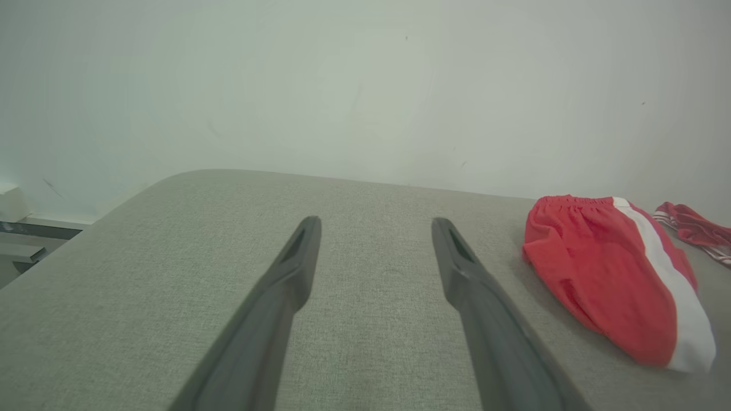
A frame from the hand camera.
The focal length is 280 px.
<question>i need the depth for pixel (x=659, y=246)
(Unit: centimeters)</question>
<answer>approx. 25.7 cm</answer>
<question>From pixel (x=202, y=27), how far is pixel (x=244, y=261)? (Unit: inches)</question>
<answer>approx. 20.7 in</answer>
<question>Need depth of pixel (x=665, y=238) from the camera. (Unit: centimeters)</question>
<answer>approx. 26.4 cm</answer>
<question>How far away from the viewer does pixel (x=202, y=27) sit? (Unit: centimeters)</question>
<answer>approx. 52.4 cm</answer>
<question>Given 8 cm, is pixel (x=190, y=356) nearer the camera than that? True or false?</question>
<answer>false</answer>
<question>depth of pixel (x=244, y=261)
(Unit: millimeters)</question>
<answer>approx. 277 mm</answer>
